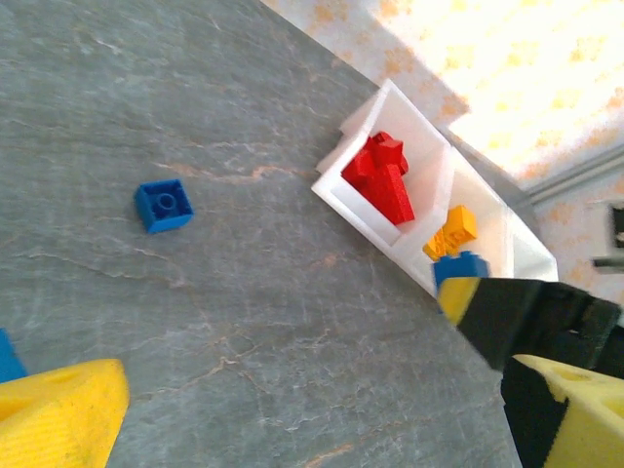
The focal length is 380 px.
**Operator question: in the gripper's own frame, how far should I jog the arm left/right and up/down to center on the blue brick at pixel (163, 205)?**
Go 11.4 centimetres to the left and 3.4 centimetres down.

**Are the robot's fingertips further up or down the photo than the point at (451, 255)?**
In the photo, the robot's fingertips appear further down.

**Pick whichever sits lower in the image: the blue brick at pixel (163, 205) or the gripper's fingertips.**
In the image, the gripper's fingertips appear lower than the blue brick at pixel (163, 205).

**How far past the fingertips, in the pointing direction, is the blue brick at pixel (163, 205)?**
20.1 centimetres or so.

